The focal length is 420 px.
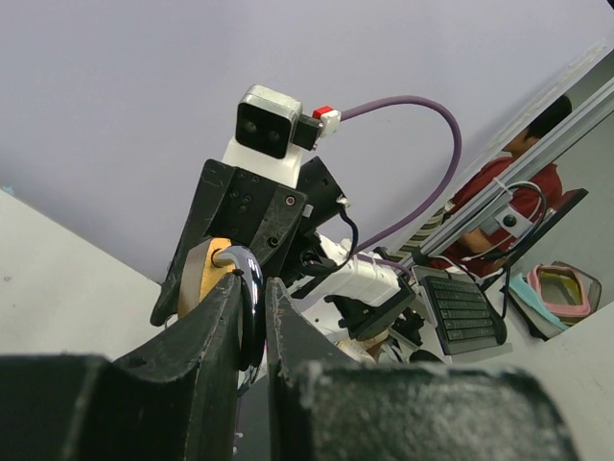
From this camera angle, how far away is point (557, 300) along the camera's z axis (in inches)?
101.93

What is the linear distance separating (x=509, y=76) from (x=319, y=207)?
59.1 centimetres

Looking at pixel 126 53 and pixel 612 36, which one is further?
pixel 612 36

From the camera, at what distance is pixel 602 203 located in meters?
2.745

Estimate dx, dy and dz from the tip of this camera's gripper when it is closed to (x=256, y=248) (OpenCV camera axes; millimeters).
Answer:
(-16, -7, 134)

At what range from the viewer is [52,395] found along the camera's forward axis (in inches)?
1.17

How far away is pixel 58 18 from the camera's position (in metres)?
0.664

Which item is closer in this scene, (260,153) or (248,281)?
(248,281)

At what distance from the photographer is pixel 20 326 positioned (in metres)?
0.596

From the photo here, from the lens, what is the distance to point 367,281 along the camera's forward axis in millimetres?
549

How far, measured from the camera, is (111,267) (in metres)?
0.809

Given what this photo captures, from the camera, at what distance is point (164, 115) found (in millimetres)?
753

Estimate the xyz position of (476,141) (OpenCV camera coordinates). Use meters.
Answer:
(0.323, -0.170, 0.831)

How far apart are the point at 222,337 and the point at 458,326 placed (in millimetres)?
811

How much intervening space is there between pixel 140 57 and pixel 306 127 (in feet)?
1.811

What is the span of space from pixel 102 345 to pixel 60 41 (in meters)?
0.528

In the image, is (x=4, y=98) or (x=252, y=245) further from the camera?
(x=4, y=98)

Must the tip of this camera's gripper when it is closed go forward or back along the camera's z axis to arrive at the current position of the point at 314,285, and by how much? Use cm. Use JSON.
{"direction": "forward", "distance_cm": 30.2}

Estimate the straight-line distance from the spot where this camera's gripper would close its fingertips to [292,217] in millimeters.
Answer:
143

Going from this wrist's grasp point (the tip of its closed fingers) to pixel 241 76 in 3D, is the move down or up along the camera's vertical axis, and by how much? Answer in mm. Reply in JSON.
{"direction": "up", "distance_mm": 293}

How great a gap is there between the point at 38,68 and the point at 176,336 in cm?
82.1

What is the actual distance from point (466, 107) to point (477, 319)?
44.3 cm

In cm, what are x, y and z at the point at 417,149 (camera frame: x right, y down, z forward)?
(21.6, -16.0, 84.4)

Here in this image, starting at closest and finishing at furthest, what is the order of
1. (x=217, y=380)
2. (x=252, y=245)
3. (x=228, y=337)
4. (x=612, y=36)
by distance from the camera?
1. (x=217, y=380)
2. (x=228, y=337)
3. (x=252, y=245)
4. (x=612, y=36)

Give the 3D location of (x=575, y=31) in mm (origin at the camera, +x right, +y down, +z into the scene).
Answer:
(456, -340, 752)

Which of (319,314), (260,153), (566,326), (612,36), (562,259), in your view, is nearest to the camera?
(260,153)

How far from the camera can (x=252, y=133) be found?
296 mm
